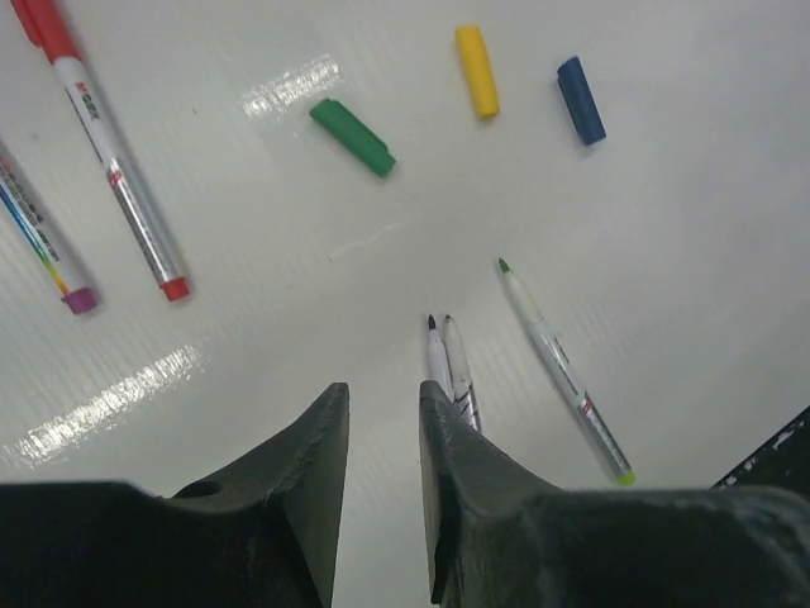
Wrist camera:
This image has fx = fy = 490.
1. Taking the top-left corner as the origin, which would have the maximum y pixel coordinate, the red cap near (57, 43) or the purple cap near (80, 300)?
the purple cap
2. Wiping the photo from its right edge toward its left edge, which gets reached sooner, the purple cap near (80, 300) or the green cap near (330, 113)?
the green cap
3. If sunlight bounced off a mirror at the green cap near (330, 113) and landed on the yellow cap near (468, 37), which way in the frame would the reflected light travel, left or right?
right
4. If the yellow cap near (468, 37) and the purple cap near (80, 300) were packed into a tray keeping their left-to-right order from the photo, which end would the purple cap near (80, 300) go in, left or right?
left
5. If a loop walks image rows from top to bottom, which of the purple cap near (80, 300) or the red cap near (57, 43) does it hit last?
the purple cap
